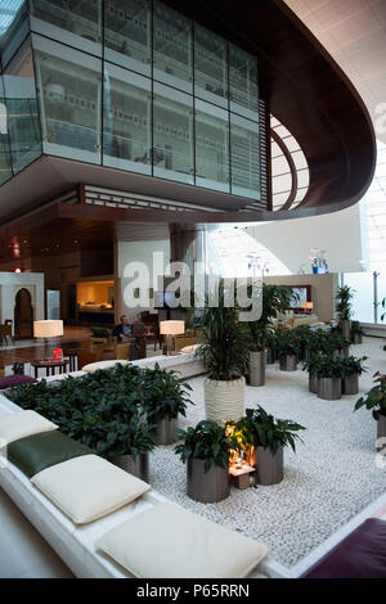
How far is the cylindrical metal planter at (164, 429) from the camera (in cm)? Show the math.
Opposite edges: (166, 417), (166, 445)
Physical size ≈ 33.1 cm
Size in pixels = 445 − 417 = 28 px
Focal length ≈ 390 px
Depth = focal length × physical size / size in pixels = 390 × 33.1 / 28 = 461.0 cm
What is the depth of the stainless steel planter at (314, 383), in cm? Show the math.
Opposite edges: (313, 373), (313, 393)
Physical size ≈ 34.5 cm
Size in pixels = 393 − 373 = 20 px
Depth = focal length × physical size / size in pixels = 390 × 34.5 / 20 = 672.8 cm
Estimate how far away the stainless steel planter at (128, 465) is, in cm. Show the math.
Opposite edges: (109, 460), (149, 460)
Physical size ≈ 36.2 cm
Size in pixels = 149 − 109 = 40 px
Depth = focal length × physical size / size in pixels = 390 × 36.2 / 40 = 353.0 cm
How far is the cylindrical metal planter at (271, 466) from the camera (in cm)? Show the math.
Opposite edges: (267, 447), (267, 486)
Physical size ≈ 36.4 cm
Size in pixels = 486 − 447 = 39 px
Depth = focal length × physical size / size in pixels = 390 × 36.4 / 39 = 364.0 cm
